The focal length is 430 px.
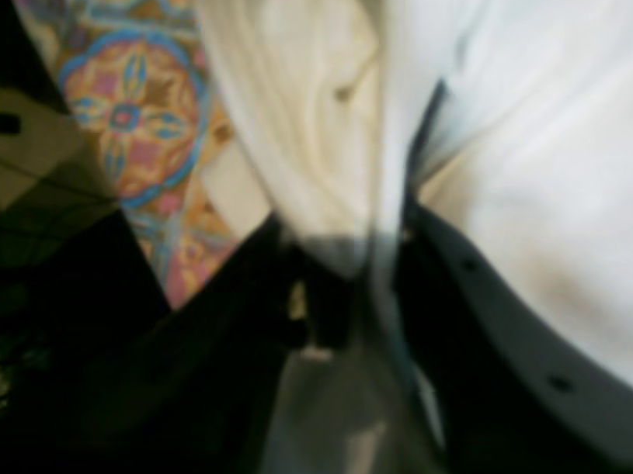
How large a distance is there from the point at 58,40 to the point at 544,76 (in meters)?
0.226

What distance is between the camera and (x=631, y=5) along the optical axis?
128mm

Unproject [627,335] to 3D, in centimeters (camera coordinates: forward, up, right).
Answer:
(13.1, -3.2, 10.1)

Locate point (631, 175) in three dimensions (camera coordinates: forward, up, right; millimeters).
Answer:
(129, 20, 103)

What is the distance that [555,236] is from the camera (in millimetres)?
137

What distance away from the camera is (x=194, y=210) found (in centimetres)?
20.0

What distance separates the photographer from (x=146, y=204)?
8.16 inches

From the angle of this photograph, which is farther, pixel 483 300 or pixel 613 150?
pixel 613 150

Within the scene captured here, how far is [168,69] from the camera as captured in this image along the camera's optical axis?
0.201 meters

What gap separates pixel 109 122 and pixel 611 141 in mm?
213

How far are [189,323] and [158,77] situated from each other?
0.550ft

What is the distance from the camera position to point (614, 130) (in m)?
0.130

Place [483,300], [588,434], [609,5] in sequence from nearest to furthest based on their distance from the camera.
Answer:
1. [588,434]
2. [483,300]
3. [609,5]

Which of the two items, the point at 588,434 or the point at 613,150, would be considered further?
the point at 613,150

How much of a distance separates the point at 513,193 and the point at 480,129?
0.080 ft

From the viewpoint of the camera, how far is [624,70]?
128 millimetres

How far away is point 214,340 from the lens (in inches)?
2.59

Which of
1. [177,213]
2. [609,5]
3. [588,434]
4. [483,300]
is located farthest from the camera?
[177,213]

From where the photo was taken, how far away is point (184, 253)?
20.2cm

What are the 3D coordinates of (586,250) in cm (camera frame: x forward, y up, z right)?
(13.5, -0.5, 9.0)

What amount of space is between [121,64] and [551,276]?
8.23 inches

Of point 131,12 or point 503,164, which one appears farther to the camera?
point 131,12
